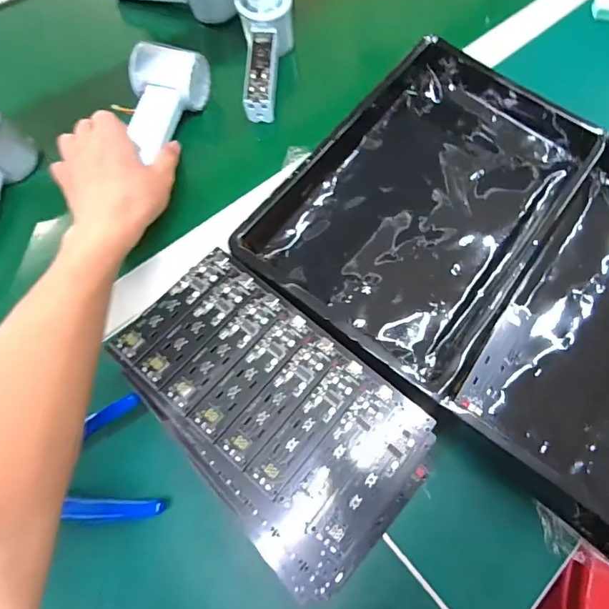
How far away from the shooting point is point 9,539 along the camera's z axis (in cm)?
23.3

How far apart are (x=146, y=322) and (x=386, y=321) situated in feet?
0.55

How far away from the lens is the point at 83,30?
0.56 m

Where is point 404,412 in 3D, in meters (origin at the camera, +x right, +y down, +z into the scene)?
(0.066, 0.067, 0.281)

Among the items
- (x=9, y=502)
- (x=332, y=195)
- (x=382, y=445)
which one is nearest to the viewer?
(x=9, y=502)

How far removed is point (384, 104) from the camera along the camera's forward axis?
0.38m

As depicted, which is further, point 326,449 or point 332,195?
point 332,195

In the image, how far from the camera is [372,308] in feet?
1.10

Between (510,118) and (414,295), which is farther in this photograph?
(510,118)

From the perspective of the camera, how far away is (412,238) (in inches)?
14.48

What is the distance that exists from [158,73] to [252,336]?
0.30 metres

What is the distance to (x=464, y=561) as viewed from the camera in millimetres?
308

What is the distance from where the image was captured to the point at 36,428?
0.26 meters

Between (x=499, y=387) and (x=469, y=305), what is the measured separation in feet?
0.21

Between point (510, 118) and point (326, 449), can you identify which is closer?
point (326, 449)

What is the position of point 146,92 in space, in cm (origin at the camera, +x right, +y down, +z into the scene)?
(-14.7, -20.6, 43.8)

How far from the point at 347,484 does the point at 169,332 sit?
15.3 cm

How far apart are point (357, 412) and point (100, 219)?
23.4 centimetres

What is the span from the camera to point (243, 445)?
0.28 m

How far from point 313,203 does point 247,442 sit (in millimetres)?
191

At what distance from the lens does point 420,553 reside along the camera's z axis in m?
0.31

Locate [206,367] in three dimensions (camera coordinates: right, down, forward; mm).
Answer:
(-61, 39, 305)

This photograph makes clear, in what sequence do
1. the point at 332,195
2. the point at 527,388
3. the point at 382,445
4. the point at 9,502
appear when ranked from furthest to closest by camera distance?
the point at 332,195 > the point at 527,388 > the point at 382,445 > the point at 9,502
